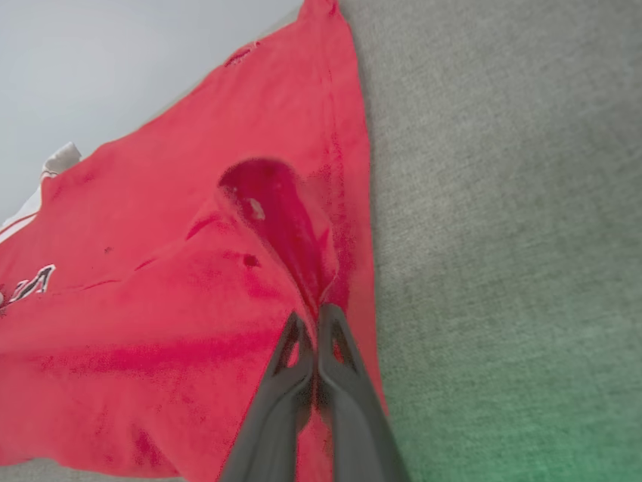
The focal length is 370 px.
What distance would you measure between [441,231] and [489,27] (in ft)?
0.34

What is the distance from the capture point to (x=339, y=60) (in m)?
0.20

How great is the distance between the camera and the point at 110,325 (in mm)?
203

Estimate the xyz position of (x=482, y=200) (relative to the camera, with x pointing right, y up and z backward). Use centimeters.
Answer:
(6.1, 1.5, -14.4)

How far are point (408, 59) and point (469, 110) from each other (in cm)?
4.9

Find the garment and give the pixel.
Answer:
(164, 321)

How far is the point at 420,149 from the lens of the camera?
0.547 ft

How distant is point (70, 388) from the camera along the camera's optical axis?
211 millimetres

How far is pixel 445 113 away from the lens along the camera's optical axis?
168 millimetres

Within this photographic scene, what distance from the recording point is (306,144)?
7.58 inches

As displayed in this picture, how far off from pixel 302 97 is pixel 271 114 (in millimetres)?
20

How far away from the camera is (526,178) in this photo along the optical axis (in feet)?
0.46

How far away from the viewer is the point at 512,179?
0.464ft

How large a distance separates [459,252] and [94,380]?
0.21 m

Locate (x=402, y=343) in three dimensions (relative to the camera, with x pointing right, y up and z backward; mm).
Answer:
(30, -38, -139)
